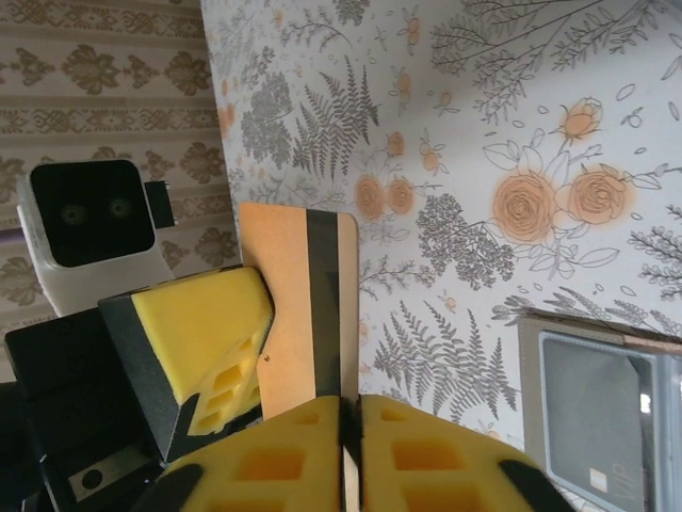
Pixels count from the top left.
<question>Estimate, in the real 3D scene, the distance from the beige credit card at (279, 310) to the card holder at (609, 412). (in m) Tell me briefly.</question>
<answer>~0.195 m</answer>
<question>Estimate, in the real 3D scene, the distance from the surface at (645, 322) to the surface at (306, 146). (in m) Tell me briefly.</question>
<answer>~0.331 m</answer>
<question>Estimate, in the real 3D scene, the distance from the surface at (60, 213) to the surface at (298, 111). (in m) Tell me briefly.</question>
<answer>~0.308 m</answer>
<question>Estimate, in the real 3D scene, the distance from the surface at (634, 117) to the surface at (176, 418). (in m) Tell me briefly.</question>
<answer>~0.220 m</answer>
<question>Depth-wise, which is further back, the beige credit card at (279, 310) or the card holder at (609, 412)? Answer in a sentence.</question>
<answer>The card holder sits farther back.</answer>
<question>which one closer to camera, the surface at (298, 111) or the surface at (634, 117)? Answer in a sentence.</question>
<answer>That would be the surface at (634, 117).</answer>
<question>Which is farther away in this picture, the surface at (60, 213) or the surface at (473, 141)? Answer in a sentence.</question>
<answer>The surface at (473, 141) is the more distant one.</answer>
